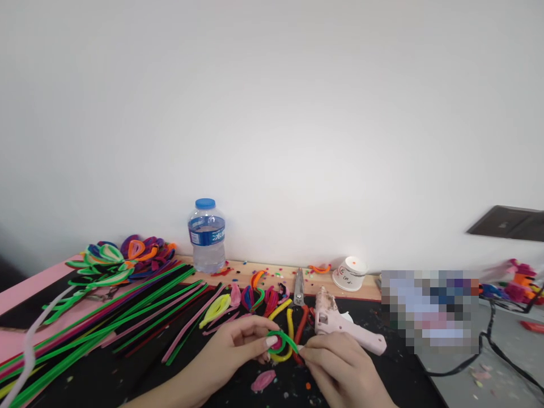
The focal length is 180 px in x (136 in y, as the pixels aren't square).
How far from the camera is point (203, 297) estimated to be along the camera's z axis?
0.35 meters

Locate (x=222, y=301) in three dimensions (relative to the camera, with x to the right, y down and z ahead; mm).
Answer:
(-89, 240, 340)

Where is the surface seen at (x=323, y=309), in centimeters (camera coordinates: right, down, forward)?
(9.3, 25.0, 31.0)

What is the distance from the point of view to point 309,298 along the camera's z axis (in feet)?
1.18

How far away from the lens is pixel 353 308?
0.34 meters

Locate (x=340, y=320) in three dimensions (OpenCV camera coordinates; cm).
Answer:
(11.7, 26.3, 29.3)

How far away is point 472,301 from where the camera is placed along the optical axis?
31.5 cm

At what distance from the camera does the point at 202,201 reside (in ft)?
1.03

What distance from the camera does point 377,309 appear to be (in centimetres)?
34.0

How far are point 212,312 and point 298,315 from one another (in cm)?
15.3

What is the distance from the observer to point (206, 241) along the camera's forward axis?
1.109 ft

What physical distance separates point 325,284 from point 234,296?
0.20m

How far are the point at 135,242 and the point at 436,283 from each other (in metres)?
0.69

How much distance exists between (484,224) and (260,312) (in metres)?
0.48

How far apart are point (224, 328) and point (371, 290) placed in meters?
0.32

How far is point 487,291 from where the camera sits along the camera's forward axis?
0.36 m

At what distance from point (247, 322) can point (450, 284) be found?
1.417 feet

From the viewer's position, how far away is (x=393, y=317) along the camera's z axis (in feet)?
1.20
